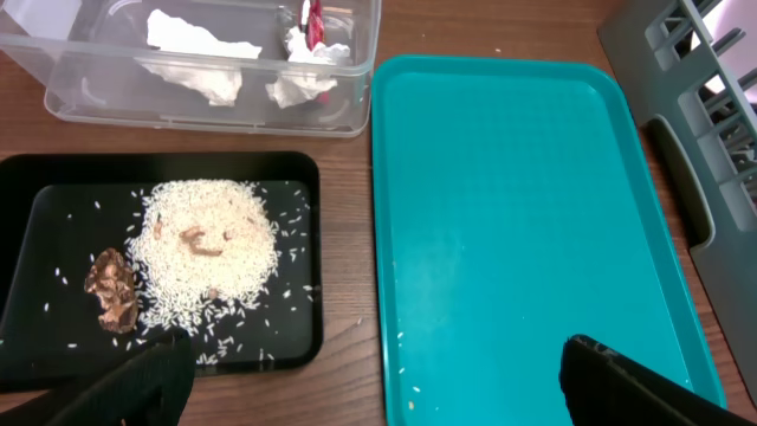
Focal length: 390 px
[request] how far r the fingers from the black tray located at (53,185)
A rough figure will do.
[reply] 40 centimeters.
